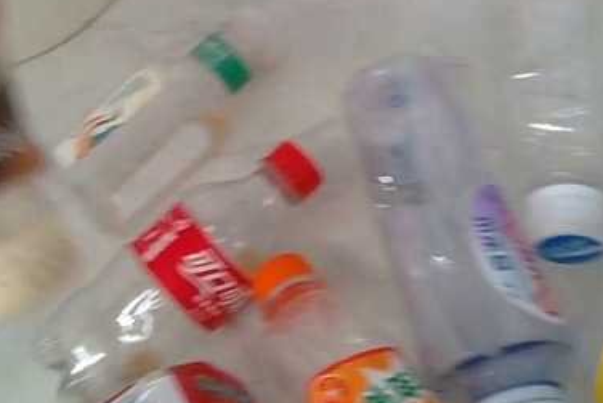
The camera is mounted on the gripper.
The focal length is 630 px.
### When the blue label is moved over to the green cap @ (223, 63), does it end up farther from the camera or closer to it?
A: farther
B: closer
A

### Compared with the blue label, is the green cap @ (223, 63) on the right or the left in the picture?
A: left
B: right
A

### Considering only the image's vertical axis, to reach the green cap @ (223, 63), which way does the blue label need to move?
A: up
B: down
A

